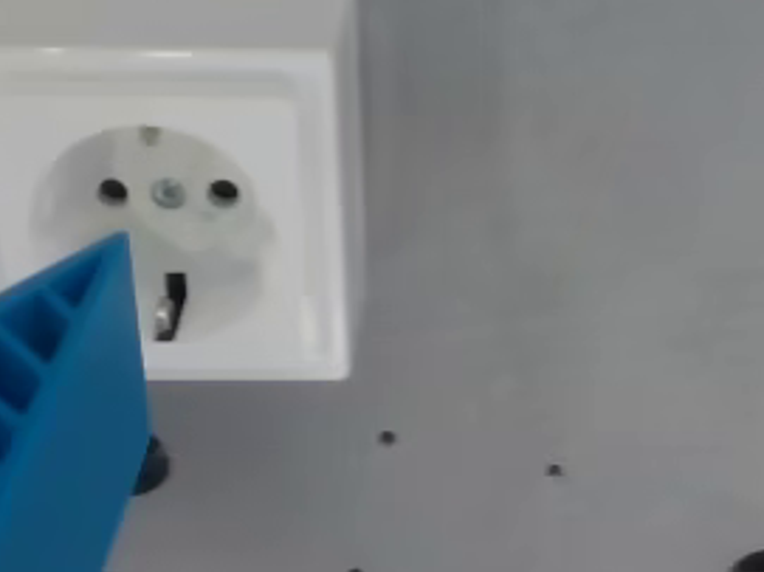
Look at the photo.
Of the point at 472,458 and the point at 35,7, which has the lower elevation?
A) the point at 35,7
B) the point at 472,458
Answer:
B
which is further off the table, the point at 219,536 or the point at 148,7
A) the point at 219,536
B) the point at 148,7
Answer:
B
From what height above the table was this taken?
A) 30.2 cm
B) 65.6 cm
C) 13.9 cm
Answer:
A
